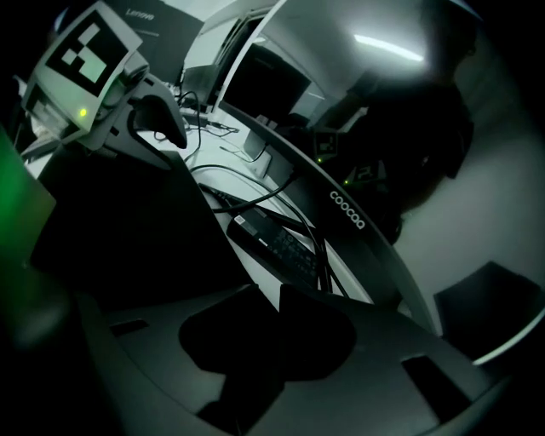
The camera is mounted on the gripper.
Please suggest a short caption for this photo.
Wrist-camera view of a cluttered desk with cables

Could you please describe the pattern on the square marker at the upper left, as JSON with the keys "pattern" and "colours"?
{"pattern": "blocky squares, like a fiducial marker", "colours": ["black", "white"]}

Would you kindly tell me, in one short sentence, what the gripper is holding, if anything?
The gripper doesn't appear to be holding anything.

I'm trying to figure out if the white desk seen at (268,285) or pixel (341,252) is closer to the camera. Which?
white desk seen at (268,285)

